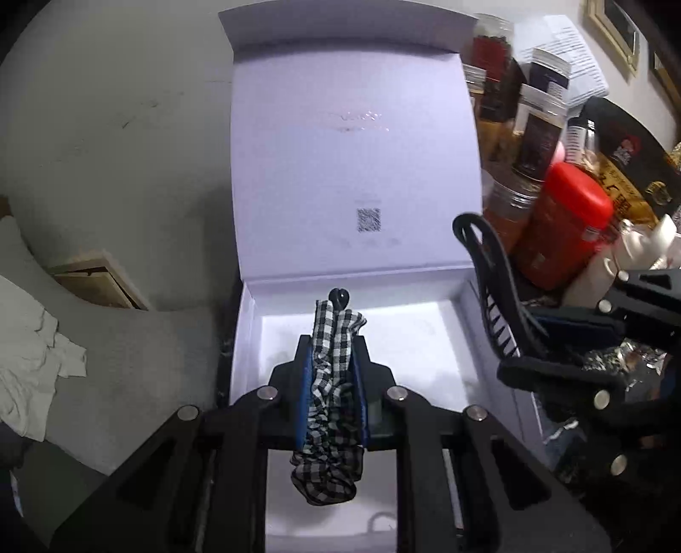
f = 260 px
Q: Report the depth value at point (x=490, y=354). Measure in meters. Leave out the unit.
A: 0.204
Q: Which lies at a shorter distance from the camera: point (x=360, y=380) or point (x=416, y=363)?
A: point (x=360, y=380)
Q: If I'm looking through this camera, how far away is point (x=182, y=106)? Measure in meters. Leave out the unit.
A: 0.281
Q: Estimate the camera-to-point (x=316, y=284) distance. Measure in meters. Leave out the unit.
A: 0.228
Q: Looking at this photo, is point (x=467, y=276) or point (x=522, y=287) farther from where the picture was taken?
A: point (x=522, y=287)
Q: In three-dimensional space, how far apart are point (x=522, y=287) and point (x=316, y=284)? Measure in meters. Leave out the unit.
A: 0.269
